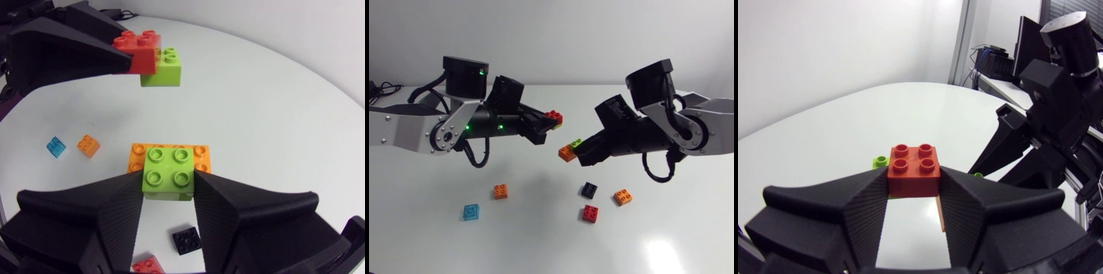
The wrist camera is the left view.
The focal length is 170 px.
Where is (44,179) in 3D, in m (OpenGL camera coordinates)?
(-0.268, -0.090, -0.253)

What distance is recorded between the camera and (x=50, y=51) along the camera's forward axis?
0.239ft

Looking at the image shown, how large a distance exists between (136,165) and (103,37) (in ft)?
0.346

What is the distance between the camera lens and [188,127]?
1.022 ft

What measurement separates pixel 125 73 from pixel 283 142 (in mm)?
295

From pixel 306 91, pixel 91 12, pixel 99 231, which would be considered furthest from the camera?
pixel 306 91

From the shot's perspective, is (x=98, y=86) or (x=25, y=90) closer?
(x=25, y=90)

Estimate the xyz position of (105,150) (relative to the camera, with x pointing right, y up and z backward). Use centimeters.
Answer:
(-13.7, -2.5, -29.0)

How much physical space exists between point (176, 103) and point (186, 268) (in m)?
0.296

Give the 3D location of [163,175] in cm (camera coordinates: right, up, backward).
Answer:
(-1.1, -2.4, -10.5)

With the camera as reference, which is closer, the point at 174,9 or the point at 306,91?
the point at 306,91

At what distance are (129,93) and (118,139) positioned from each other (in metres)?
0.124

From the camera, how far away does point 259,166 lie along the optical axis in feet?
0.862

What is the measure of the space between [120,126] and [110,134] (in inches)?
1.05

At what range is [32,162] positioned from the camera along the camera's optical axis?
0.274 m

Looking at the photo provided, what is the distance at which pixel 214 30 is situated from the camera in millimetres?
565

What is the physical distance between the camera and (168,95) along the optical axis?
1.185ft

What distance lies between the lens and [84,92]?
389mm

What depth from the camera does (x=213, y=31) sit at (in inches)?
22.04

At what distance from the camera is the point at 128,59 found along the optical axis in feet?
0.302

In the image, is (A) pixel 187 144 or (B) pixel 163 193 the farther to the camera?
(A) pixel 187 144

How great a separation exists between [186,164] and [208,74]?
341 mm

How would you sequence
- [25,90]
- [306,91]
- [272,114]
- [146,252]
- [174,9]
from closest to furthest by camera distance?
1. [25,90]
2. [146,252]
3. [272,114]
4. [306,91]
5. [174,9]
